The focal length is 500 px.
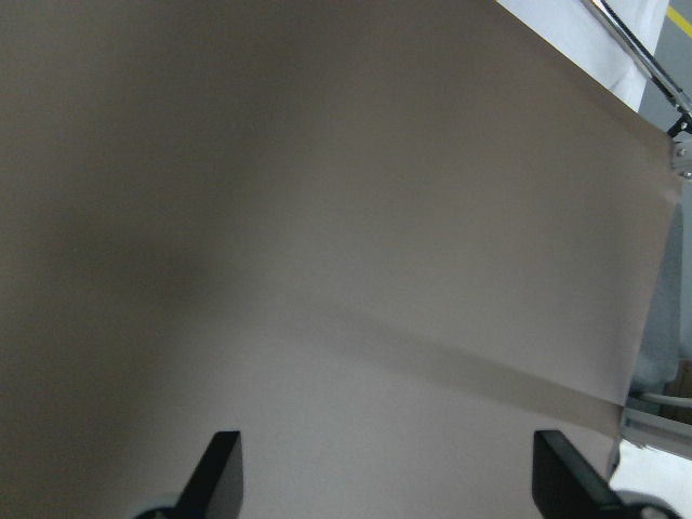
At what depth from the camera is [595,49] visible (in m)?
0.542

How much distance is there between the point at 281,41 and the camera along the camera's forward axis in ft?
1.235

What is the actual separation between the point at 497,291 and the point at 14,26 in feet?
1.381

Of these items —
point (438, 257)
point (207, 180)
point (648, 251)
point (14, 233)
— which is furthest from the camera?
point (648, 251)

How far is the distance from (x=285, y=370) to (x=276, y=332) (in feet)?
0.097

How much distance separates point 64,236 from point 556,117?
1.486 feet

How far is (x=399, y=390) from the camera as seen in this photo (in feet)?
1.366

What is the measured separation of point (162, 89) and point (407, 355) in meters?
0.277

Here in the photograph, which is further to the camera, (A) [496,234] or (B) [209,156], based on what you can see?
(A) [496,234]

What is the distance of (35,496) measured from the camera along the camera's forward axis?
0.304 meters

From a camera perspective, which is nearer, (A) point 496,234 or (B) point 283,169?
(B) point 283,169

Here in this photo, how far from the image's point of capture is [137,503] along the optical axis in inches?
12.89

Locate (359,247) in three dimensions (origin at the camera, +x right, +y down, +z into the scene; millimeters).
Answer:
(10, -9, 404)

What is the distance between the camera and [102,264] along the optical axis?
0.325 m

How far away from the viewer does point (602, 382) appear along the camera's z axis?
51.8 centimetres

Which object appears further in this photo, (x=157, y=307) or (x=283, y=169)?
(x=283, y=169)

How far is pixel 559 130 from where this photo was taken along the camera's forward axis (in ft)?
1.661

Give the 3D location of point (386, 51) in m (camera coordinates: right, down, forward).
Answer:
(0.032, -0.171, 0.413)

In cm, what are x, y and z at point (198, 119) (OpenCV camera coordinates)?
(-10.5, -9.8, 35.3)

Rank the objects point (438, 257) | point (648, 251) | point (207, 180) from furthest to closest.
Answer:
1. point (648, 251)
2. point (438, 257)
3. point (207, 180)

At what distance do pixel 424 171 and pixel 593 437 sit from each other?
326 mm

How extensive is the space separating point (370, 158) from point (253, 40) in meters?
0.125

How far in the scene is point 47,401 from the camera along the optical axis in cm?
30.8
